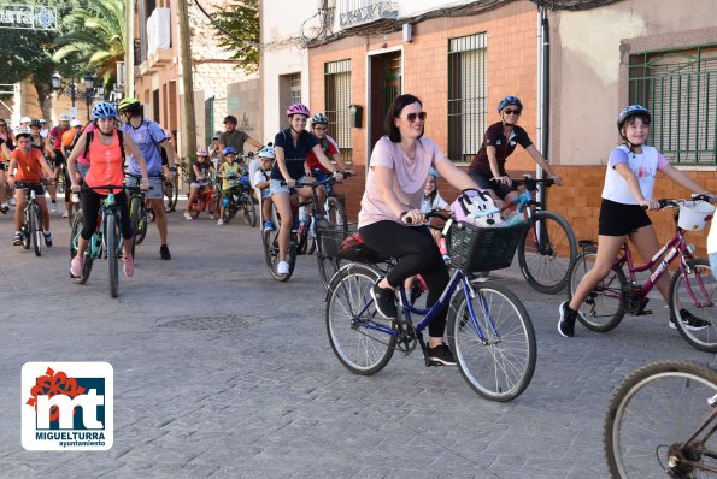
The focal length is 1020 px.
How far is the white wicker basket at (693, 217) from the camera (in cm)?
680.1
